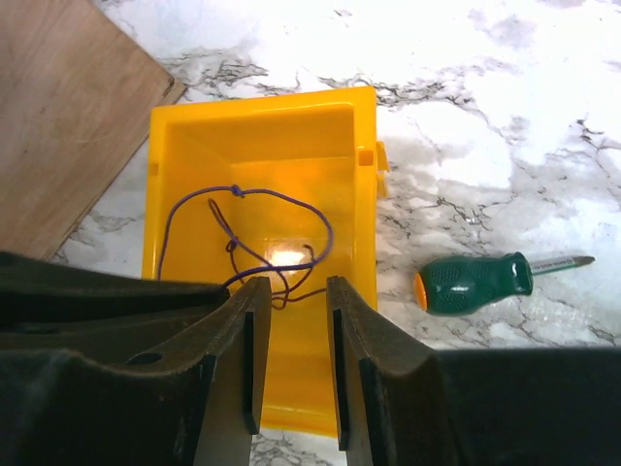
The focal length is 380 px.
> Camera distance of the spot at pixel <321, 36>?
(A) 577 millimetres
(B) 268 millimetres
B
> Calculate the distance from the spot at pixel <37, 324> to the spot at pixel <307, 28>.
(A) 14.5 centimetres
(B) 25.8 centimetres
B
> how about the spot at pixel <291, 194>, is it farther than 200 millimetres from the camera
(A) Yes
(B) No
A
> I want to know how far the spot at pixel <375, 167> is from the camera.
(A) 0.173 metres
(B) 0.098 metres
A
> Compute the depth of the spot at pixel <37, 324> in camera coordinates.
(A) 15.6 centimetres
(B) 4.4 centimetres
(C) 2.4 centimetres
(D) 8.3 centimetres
D
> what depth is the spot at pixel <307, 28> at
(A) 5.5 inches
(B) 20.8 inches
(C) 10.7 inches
C
